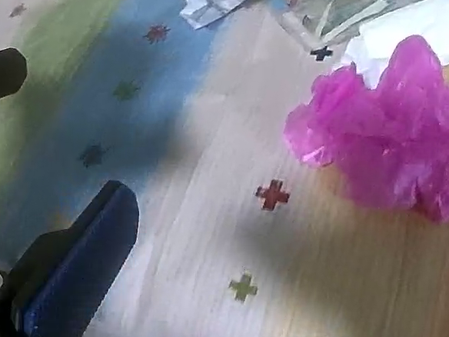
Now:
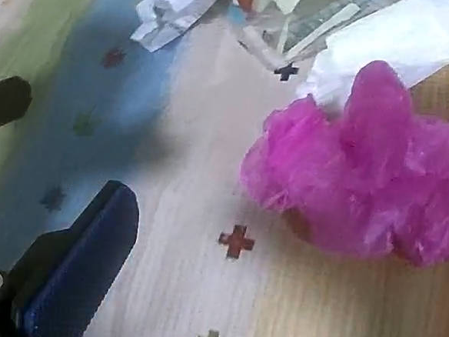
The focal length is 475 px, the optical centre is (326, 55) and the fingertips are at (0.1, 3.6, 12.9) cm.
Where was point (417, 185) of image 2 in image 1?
[442, 141]
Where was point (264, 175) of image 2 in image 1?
[306, 131]
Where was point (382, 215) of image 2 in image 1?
[410, 168]
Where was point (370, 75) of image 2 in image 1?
[408, 47]
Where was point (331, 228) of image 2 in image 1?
[364, 180]
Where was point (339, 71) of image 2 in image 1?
[369, 56]
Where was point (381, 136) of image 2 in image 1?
[416, 95]
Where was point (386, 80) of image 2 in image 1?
[422, 50]
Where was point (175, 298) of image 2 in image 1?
[210, 247]
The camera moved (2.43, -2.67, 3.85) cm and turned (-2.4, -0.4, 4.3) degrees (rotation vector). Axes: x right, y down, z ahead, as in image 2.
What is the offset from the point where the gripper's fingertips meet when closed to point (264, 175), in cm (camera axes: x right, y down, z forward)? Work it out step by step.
Same point in image 1: (306, 131)
Lens distortion: small
With the camera's turn undone = (306, 131) rotated by (2.4, 0.4, -4.3) degrees = (314, 112)
Parallax in y = 112 - 175 = -63 px
Pixels from centre = 112 - 55 = 57 px
Depth = (focal length × move down - pixels from centre × move ahead) / parallax = (475 × (-2.67) - 57 × 3.85) / (-63) = (-1268.25 - 219.45) / (-63) = -1487.7 / (-63) = 23.6 cm
Right of the camera ≈ -3.2 cm
Down from the camera ≈ 6.1 cm
From the fingertips = (right, down, depth) - fingertips = (-3.2, 6.1, 23.6) - (0.1, 3.6, 12.9) = (-3.3, 2.5, 10.7) cm
Between the fingers? no
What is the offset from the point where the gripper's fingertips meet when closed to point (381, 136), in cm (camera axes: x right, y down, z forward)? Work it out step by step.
Same point in image 1: (416, 95)
Lens distortion: small
With the camera's turn undone = (416, 95) rotated by (2.4, 0.4, -4.3) degrees = (421, 68)
Parallax in y = 68 - 136 = -68 px
Pixels from centre = 68 - 55 = 13 px
Depth = (focal length × move down - pixels from centre × move ahead) / parallax = (475 × (-2.67) - 13 × 3.85) / (-68) = (-1268.25 - 50.05) / (-68) = -1318.3 / (-68) = 19.4 cm
Right of the camera = (x - centre x) × depth / focal length = (381 - 326) × 19.4 / 475 = 2.2 cm
Down from the camera = (y - centre y) × depth / focal length = (136 - 55) × 19.4 / 475 = 3.3 cm
From the fingertips = (right, down, depth) - fingertips = (2.2, 3.3, 19.4) - (0.1, 3.6, 12.9) = (2.1, -0.3, 6.5) cm
Between the fingers? no
